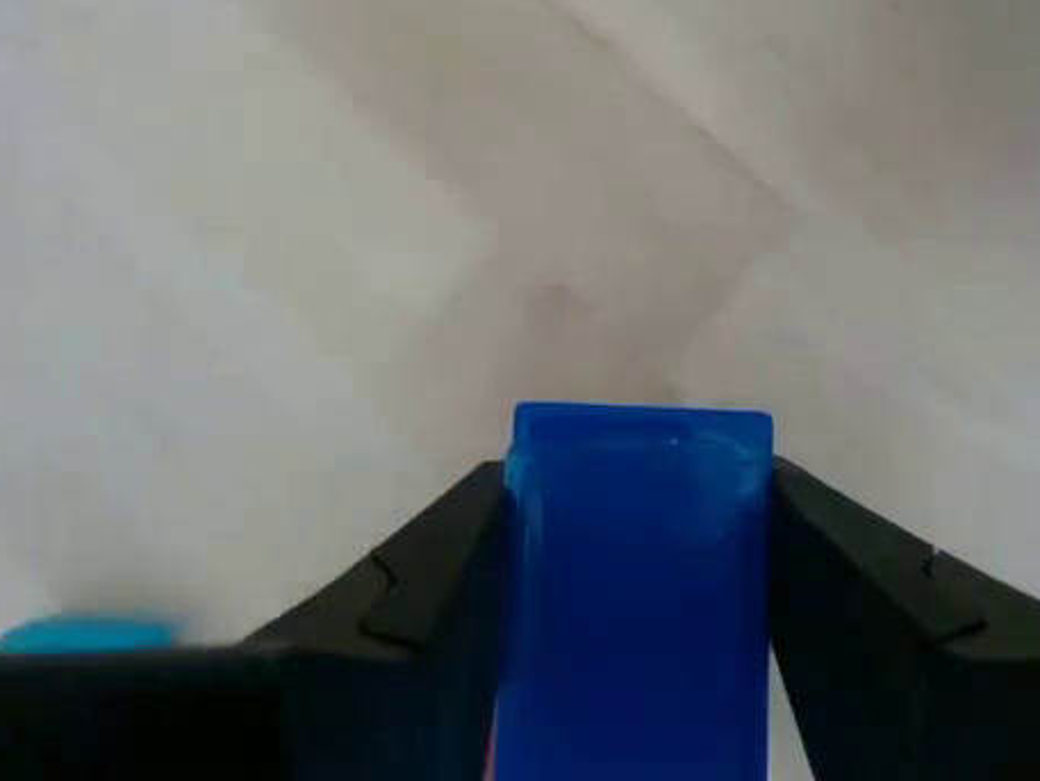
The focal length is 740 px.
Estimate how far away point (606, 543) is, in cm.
9.1
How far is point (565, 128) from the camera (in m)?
0.17
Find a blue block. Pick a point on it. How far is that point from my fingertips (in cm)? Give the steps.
Where the fingertips would meet: at (640, 492), depth ≈ 10.9 cm
Blue block: at (633, 679), depth ≈ 9.1 cm
Forward = object depth − fingertip depth = 9.1 − 10.9 = -1.8 cm
Right of the fingertips ≈ -0.3 cm
Down from the fingertips ≈ 2.0 cm
Total distance = √(forward² + right² + down²) = √((-1.8)² + (-0.3)² + 2.0²) = 2.7 cm
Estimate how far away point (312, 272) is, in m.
0.18
